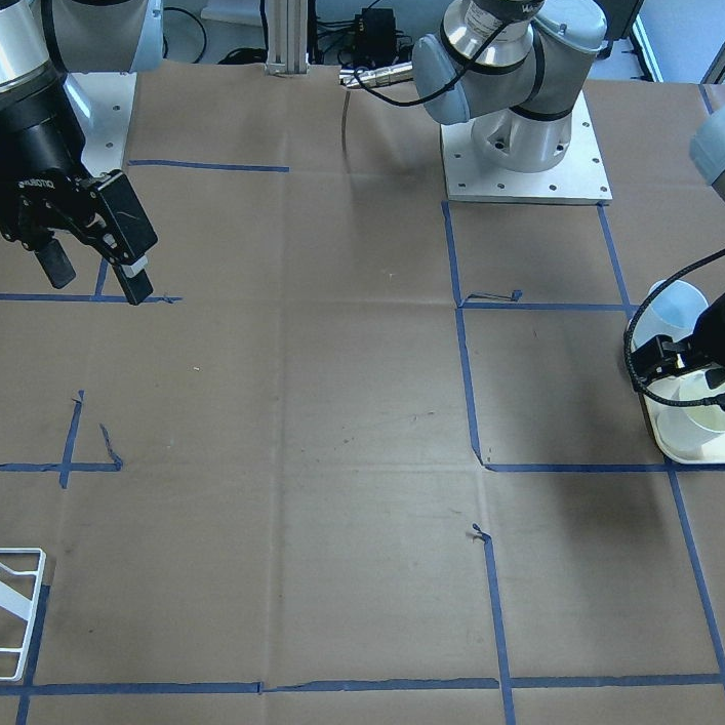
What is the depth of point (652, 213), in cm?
108.9
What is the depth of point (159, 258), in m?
0.997
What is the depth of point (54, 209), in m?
0.510
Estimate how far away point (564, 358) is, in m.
0.951
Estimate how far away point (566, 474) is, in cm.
86.7
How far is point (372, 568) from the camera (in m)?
0.800
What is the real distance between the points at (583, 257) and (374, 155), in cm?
35.1
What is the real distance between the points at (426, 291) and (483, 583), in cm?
39.8
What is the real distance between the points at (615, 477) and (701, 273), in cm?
36.6
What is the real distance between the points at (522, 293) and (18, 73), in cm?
71.6
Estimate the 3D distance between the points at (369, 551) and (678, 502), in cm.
37.9
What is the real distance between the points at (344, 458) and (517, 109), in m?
0.570
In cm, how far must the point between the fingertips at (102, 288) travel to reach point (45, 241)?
6.0
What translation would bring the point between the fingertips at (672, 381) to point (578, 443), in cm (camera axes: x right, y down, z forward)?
-8.7, 7.9, 6.2
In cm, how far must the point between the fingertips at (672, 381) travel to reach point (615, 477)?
13.3
